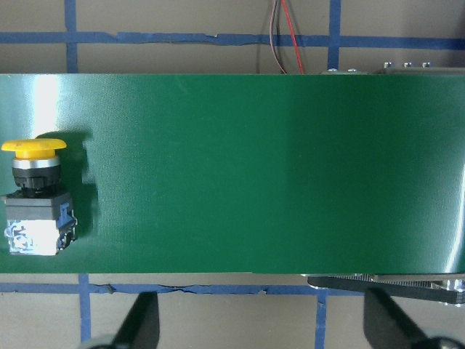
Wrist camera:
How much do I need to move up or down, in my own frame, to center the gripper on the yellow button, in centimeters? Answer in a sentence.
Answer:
Moving 3.4 centimetres up aligns it.
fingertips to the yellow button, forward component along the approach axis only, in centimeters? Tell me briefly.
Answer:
7.5 centimetres or so.
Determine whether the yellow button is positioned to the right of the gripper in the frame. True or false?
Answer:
False
